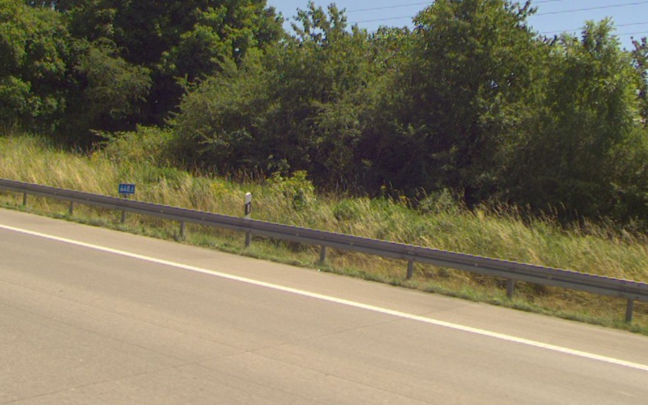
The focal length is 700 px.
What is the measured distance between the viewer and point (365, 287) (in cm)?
1251

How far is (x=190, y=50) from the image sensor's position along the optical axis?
3991 centimetres

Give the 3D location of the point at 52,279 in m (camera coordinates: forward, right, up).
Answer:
(8.78, -3.45, -0.94)

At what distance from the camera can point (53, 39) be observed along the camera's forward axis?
40.1 meters

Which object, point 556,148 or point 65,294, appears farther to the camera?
point 556,148

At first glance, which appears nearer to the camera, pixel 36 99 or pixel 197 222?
pixel 197 222

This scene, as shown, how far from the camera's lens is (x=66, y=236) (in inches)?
560

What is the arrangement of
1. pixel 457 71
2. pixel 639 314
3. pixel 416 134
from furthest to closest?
pixel 457 71 → pixel 416 134 → pixel 639 314

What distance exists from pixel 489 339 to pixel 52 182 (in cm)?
1874

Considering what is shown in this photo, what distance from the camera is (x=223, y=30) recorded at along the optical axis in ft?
138

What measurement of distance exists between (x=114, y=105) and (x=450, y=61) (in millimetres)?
21499

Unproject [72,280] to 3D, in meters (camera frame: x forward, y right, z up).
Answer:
(8.92, -3.25, -0.97)

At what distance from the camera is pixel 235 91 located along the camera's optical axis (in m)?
26.6

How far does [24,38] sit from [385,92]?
23704 millimetres

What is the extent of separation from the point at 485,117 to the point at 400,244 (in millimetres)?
6426

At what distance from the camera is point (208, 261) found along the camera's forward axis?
13.1 metres

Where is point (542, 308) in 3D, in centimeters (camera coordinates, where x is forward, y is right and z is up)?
(1209, 376, -175)

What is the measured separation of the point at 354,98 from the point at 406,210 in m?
6.44

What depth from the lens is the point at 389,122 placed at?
24.4 m

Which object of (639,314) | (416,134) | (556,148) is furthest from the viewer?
(416,134)

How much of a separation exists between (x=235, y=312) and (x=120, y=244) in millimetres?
6629

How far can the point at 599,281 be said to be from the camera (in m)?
12.0

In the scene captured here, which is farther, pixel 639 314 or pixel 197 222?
pixel 197 222
